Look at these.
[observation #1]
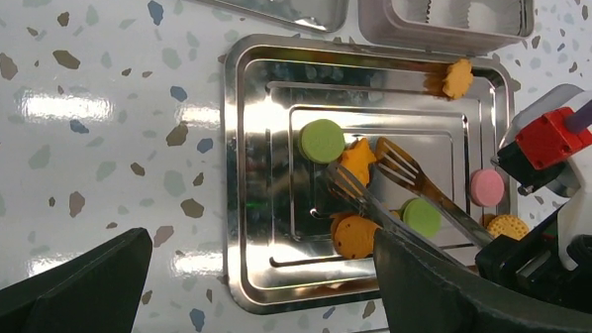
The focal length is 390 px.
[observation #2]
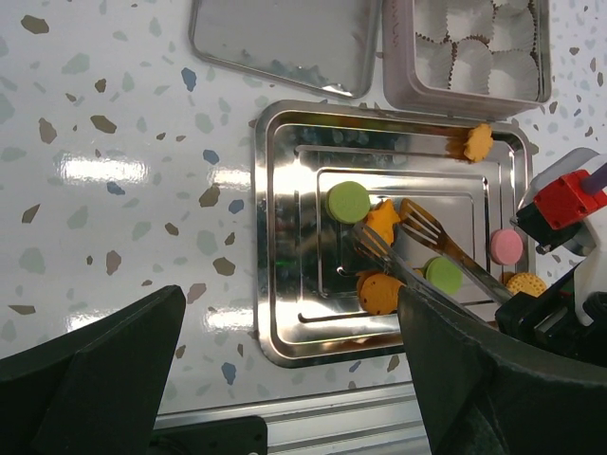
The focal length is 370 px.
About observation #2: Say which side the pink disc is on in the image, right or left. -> Right
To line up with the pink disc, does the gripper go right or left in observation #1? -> Right
